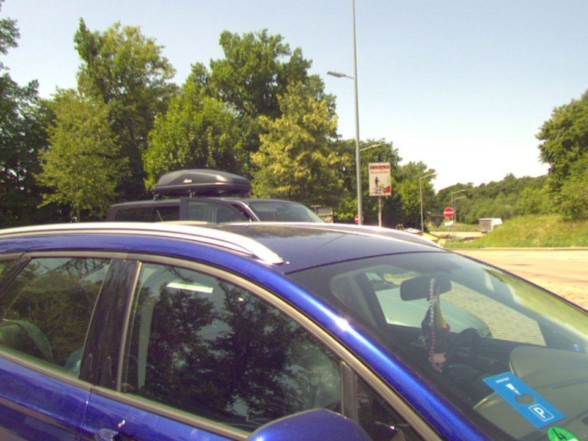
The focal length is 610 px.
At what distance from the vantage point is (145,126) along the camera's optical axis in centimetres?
4999

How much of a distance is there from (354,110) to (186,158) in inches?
439

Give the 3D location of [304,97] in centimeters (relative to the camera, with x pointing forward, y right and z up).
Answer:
(2488, 39, 484)

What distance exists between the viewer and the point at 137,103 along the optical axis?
51347 mm

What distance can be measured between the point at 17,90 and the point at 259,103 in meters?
33.4

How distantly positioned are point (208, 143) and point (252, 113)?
120ft

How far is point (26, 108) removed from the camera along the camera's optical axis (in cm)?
4193

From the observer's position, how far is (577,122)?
47.2 meters

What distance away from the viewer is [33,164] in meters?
37.2

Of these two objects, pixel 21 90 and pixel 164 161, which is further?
pixel 21 90

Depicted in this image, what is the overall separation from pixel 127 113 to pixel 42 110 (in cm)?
569

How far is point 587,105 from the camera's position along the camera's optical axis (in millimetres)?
48831

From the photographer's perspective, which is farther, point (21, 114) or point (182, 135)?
point (21, 114)

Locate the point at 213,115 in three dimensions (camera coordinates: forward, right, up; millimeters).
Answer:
(36142, -4839, 6092)

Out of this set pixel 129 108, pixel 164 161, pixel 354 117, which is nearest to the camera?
pixel 354 117

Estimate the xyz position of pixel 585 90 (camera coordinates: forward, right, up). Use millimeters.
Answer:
(49051, 22763, 9904)

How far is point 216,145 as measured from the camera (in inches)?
1423

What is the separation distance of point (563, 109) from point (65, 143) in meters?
39.8

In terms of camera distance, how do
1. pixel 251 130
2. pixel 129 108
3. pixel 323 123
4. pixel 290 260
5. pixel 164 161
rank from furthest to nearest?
pixel 251 130, pixel 129 108, pixel 164 161, pixel 323 123, pixel 290 260

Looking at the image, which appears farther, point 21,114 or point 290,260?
point 21,114

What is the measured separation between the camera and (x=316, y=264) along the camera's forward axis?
99.2 inches

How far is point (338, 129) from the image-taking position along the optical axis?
2427 cm

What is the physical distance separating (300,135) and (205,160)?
12.1m
